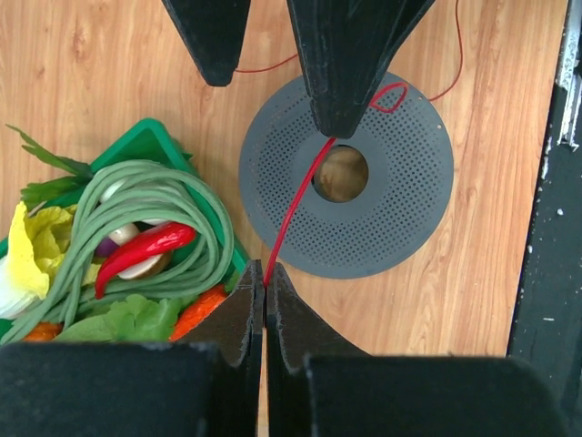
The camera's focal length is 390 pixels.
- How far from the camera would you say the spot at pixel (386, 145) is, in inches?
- 14.2 in
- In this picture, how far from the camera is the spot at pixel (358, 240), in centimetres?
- 37.1 cm
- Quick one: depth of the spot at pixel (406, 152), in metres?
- 0.357 m
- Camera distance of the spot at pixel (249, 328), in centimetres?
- 8.4 cm
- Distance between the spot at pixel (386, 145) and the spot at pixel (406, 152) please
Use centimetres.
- 1.8 cm
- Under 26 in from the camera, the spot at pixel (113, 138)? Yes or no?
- yes
